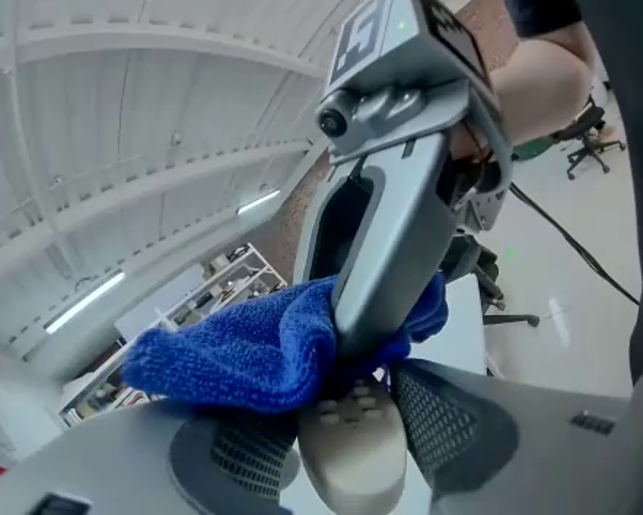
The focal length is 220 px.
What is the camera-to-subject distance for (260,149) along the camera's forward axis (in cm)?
328.0

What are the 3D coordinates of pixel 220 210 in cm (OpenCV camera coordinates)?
(-196.0, -89.6, 408.0)

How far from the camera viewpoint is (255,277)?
3.849 m

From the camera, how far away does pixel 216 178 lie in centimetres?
309.1

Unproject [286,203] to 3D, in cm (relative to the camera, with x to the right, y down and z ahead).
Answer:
(-89.0, -135.7, 545.2)

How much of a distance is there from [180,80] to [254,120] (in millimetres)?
1294

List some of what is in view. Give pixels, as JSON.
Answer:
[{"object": "blue cloth", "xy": [247, 349]}, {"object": "pale grey remote control", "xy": [360, 451]}]

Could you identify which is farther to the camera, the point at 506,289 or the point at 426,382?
the point at 506,289

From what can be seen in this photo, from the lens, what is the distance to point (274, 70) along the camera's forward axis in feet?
6.640

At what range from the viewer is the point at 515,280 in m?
1.403

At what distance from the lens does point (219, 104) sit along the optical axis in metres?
1.941

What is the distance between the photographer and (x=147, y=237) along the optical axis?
9.260 feet

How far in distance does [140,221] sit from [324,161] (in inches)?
139.13

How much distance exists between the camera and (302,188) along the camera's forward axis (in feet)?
16.591

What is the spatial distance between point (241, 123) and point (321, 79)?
1387 millimetres

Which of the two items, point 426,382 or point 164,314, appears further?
point 164,314

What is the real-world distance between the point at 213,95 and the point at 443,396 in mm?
2631

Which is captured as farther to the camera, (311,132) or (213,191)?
(311,132)
